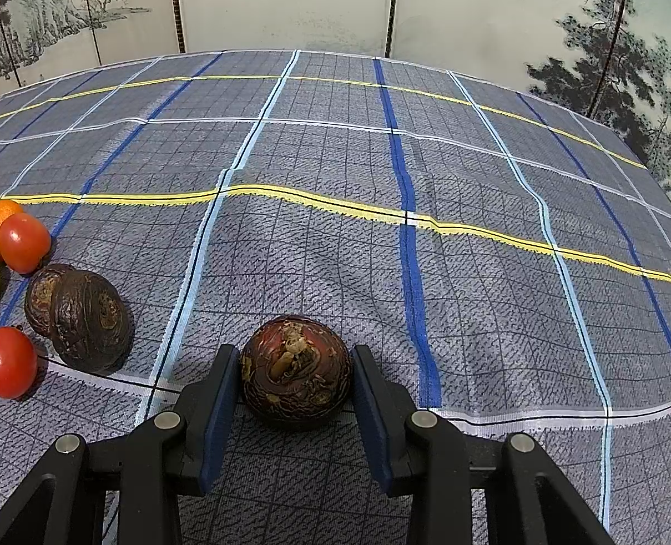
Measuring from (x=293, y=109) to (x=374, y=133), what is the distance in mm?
73

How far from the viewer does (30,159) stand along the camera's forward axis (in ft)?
0.683

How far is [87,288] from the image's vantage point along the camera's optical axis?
0.104 metres

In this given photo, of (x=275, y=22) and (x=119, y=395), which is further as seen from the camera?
(x=275, y=22)

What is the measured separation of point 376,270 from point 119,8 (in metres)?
1.069

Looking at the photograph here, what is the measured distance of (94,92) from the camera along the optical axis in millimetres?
303

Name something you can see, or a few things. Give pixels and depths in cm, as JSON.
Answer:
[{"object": "checked cloth", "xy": [460, 279], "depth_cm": 16.0}]

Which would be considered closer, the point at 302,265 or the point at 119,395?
the point at 119,395

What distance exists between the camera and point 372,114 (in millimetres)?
267

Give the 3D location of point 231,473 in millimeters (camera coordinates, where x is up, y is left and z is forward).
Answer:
(-69, 33, 97)

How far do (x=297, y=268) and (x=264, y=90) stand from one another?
223 mm

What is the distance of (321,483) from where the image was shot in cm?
9.9

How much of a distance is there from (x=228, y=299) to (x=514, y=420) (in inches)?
5.22

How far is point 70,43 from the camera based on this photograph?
2.339 feet

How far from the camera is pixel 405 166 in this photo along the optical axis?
0.712 feet

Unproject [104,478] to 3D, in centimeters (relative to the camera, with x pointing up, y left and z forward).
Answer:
(-4.9, 5.2, 5.5)

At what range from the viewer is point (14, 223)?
119mm

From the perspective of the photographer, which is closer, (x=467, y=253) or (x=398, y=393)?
(x=398, y=393)
